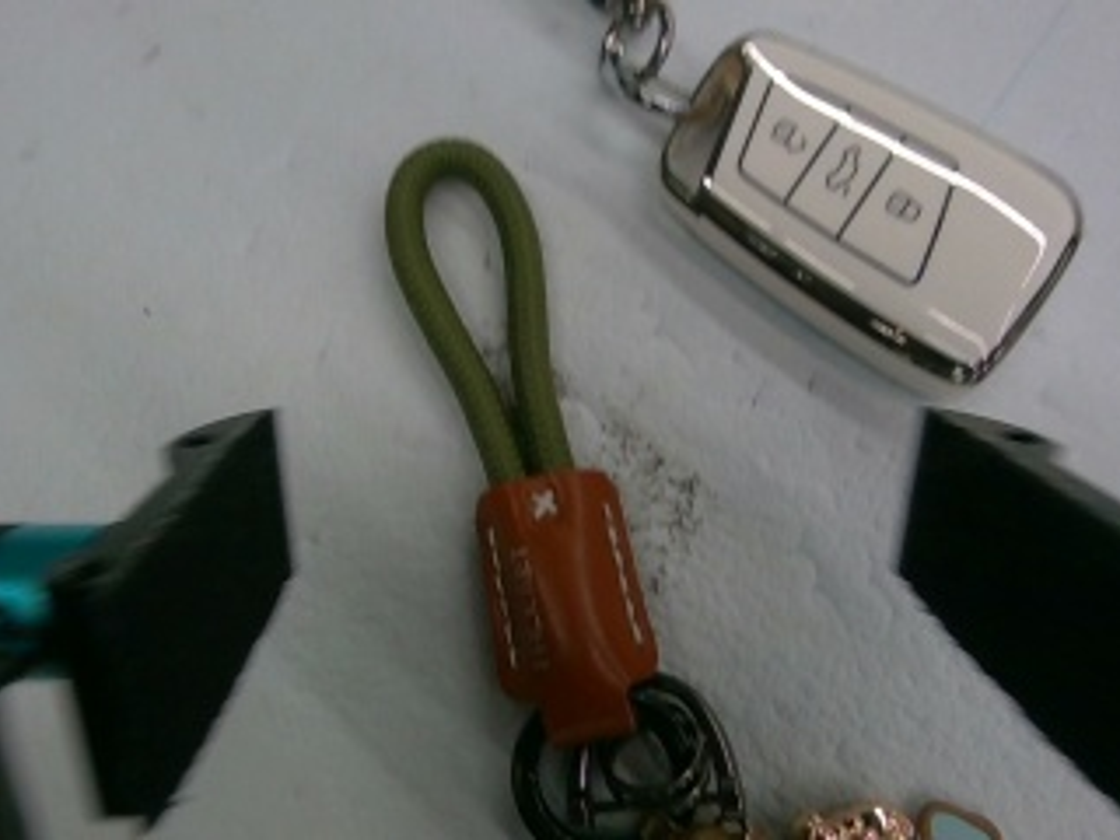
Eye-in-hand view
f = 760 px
Determine the physical width of the silver car key fob at (873, 201).
Answer: I'd put it at 40 mm.
Could you tell me how long the silver car key fob at (873, 201) is in the real world?
Answer: My estimate is 64 mm.
Please tell me the depth of the silver car key fob at (873, 201) as seen from the camera.
Answer: Close to 123 mm.
